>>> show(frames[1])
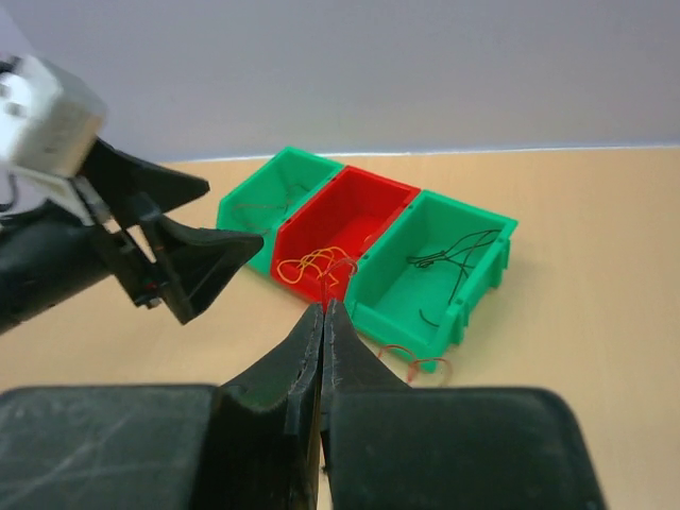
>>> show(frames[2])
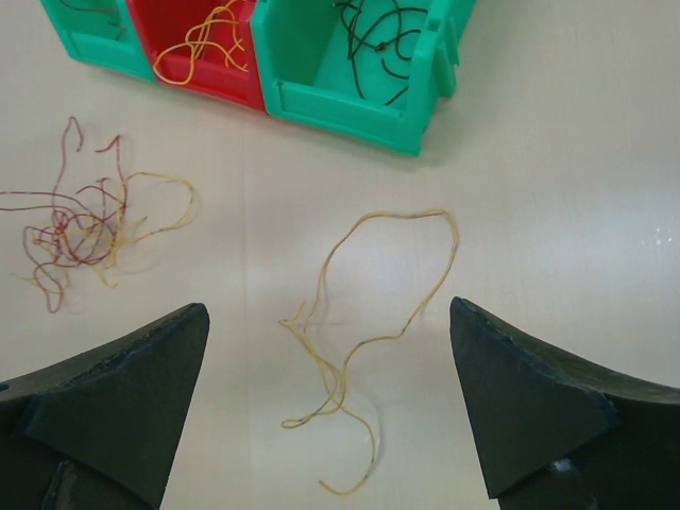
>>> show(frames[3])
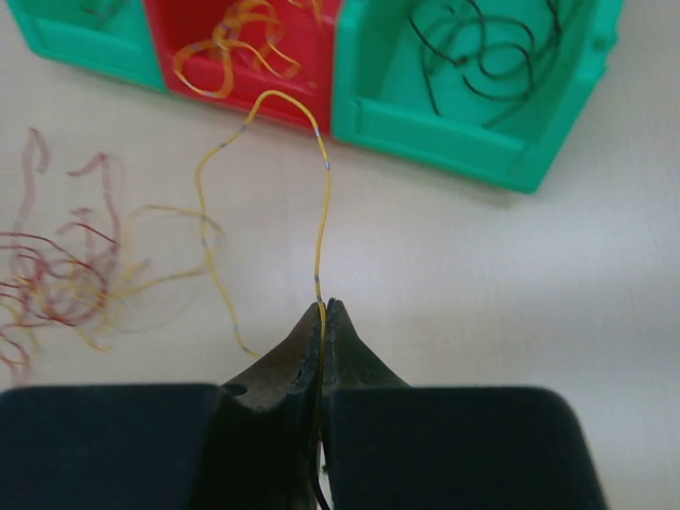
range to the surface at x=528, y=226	9.9 inches
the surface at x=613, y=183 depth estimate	9.6 inches
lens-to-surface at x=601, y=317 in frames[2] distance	9.7 inches
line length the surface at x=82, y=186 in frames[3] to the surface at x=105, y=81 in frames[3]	3.3 inches
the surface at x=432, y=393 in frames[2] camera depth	10.9 inches
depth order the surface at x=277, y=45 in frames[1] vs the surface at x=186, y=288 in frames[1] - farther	the surface at x=277, y=45 in frames[1]
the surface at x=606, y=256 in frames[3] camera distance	9.5 inches
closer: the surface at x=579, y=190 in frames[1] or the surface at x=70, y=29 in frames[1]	the surface at x=579, y=190 in frames[1]
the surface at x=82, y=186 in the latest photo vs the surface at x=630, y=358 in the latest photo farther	the surface at x=82, y=186 in the latest photo
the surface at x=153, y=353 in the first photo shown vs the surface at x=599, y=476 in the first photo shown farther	the surface at x=153, y=353 in the first photo shown
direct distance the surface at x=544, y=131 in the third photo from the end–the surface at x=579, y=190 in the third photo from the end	4.4 inches
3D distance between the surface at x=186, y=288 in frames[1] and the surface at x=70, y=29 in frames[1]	26.2 inches
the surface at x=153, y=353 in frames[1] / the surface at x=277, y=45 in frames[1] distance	18.4 inches
